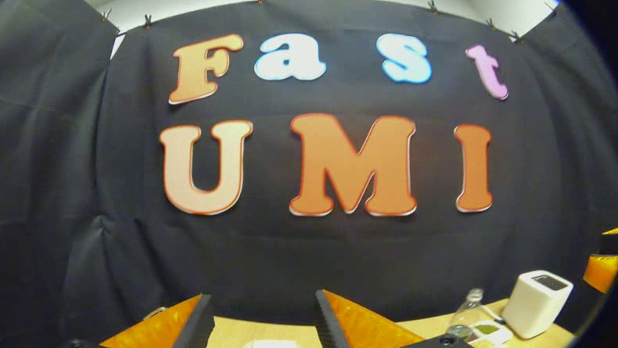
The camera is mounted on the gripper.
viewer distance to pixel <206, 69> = 765 millimeters
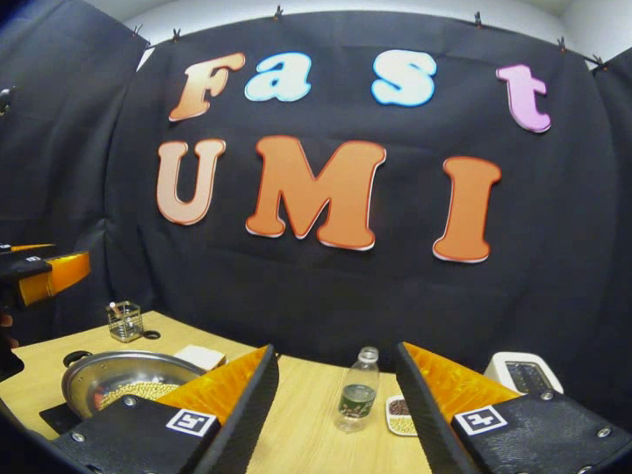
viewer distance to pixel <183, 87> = 718 millimeters
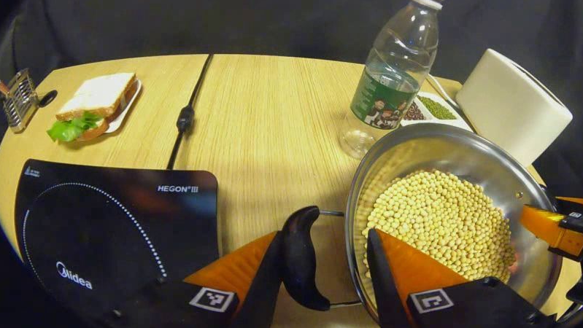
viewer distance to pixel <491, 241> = 180 millimeters
